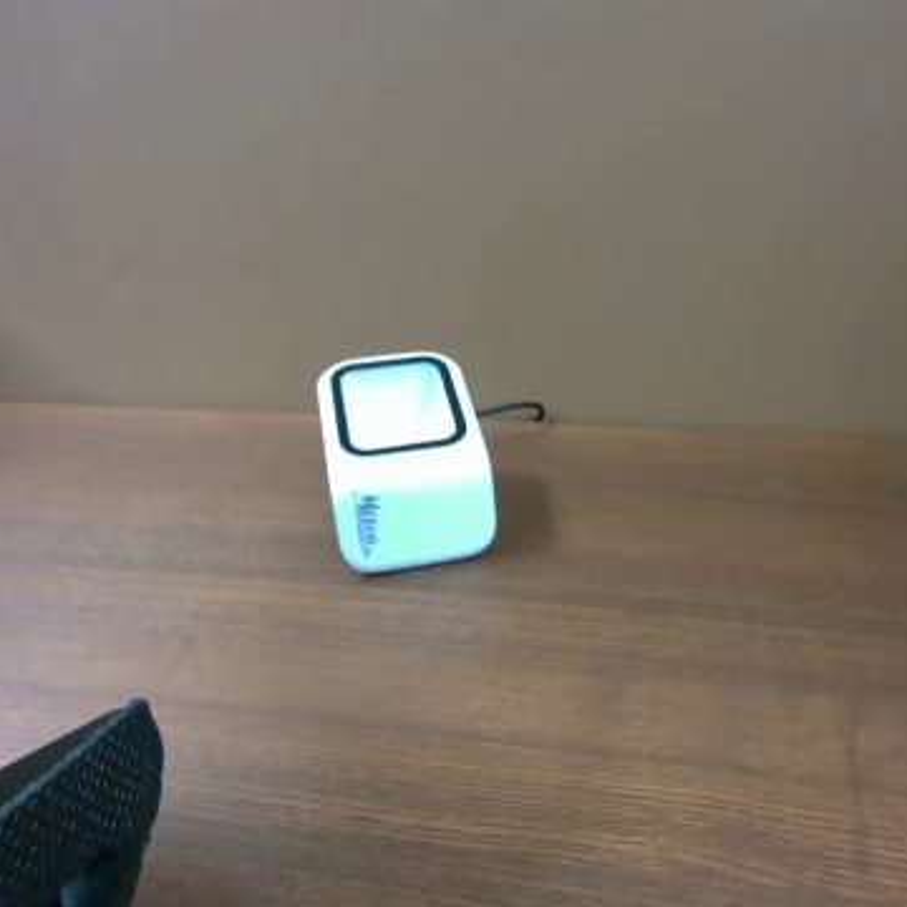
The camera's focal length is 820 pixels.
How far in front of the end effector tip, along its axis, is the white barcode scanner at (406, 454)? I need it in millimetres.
Looks like 340 millimetres.

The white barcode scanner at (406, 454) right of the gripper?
no

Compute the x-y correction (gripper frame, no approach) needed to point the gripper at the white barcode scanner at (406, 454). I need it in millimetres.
You'd move 84 millimetres to the left and 119 millimetres down.

